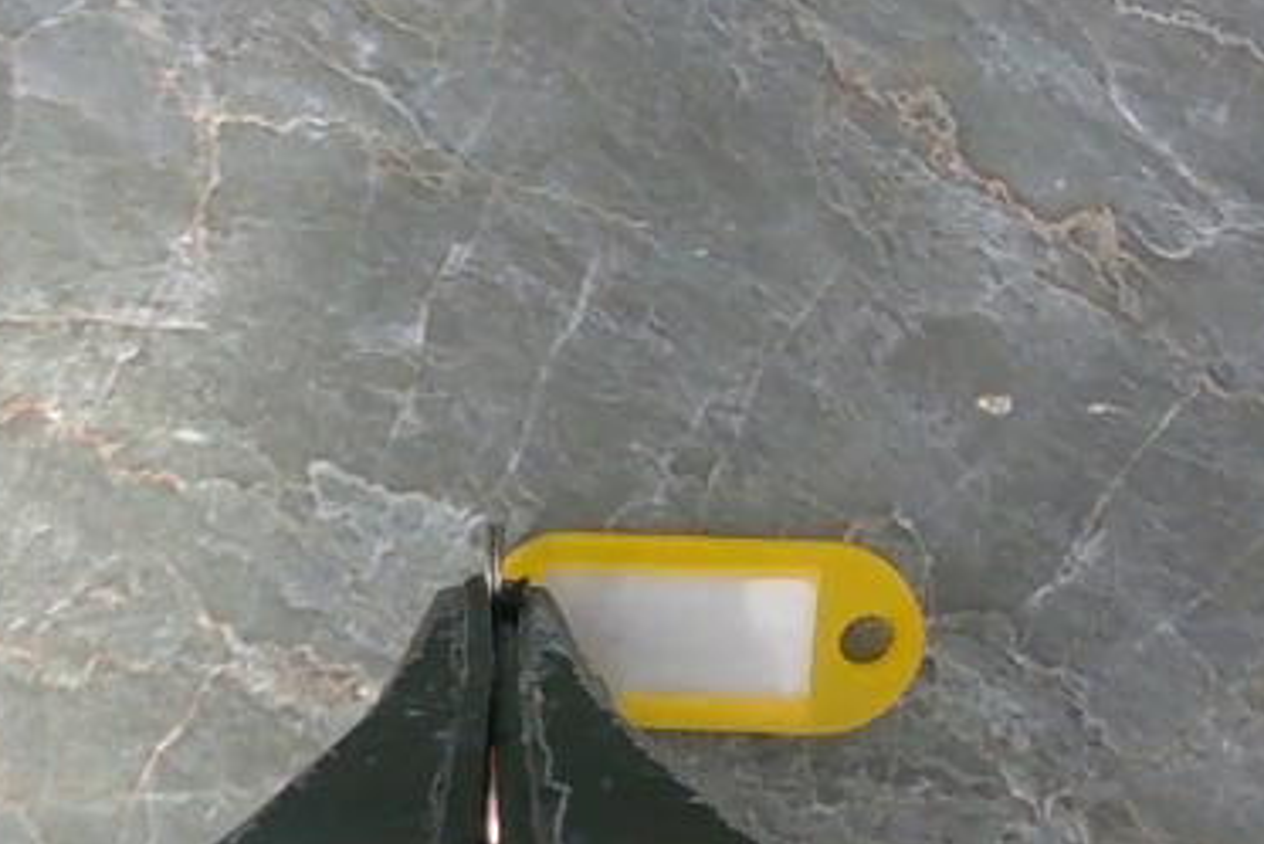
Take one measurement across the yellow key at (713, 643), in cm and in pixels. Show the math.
Actual span ≈ 2.1 cm
Edges: (710, 731), (717, 538)
Span in pixels = √((717 - 710)² + (731 - 538)²) = 193 px
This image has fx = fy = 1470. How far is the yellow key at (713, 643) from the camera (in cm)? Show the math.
Depth = focal length · actual span / span in pixels = 1470 · 2.1 / 193 = 16.0 cm
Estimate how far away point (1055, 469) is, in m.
0.164
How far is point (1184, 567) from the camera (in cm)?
16.4
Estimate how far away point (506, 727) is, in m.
0.106
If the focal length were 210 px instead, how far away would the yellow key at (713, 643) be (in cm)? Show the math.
Depth = focal length · actual span / span in pixels = 210 · 2.1 / 193 = 2.3 cm
